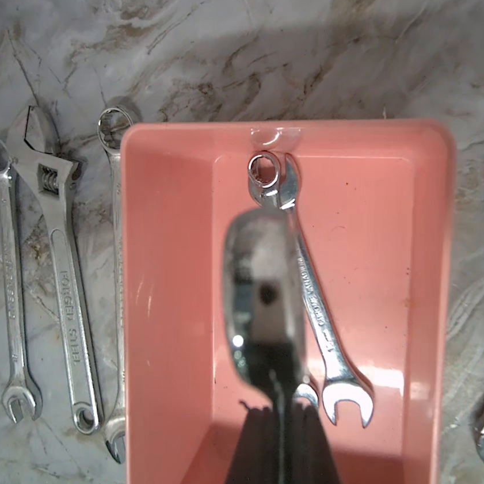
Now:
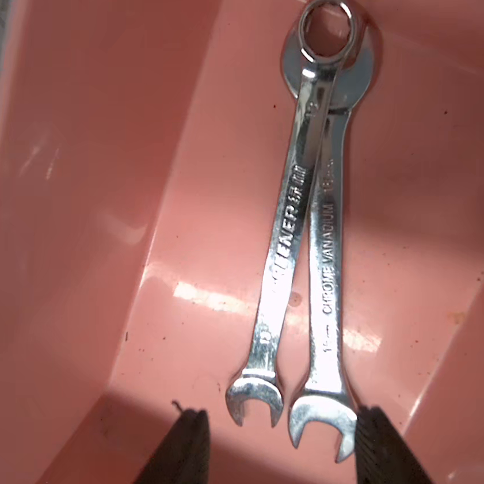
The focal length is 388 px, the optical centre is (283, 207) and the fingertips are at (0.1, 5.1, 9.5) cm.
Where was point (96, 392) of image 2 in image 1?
[207, 423]
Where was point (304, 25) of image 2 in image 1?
[253, 172]
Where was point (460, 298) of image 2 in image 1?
[401, 289]
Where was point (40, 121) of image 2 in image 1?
[142, 268]
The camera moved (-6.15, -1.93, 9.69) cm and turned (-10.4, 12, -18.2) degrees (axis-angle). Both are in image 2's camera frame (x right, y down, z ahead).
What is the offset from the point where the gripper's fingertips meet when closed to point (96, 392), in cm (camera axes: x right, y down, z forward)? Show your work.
Match in image 1: (207, 423)
Lens distortion: small, but non-square pixels can throw off triangulation
Estimated depth: about 17.3 cm
Right of the camera: about -8.3 cm
Down from the camera: about 7.7 cm
Offset = (right, down, depth) - fingertips = (-8.3, 7.7, 17.3) - (0.1, 5.1, 9.5) = (-8.4, 2.6, 7.8) cm
Between the fingers? no
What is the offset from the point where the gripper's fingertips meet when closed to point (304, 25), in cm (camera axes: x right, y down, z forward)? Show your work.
Match in image 1: (253, 172)
Lens distortion: small
With the camera's turn undone = (253, 172) rotated by (10.4, -12, 18.2) degrees = (193, 76)
Disparity in x = 193 - 304 = -111 px
Pixels from centre = 193 - 283 = -90 px
Depth = (focal length * move right - pixels from centre * move ahead) / disparity = (388 * (-6.15) - (-90) * 9.69) / (-111) = (-2386.2 - (-872.1)) / (-111) = -1514.1 / (-111) = 13.6 cm
Right of the camera: about 0.7 cm
Down from the camera: about -6.0 cm
Offset = (right, down, depth) - fingertips = (0.7, -6.0, 13.6) - (0.1, 5.1, 9.5) = (0.6, -11.1, 4.1) cm
Between the fingers? no
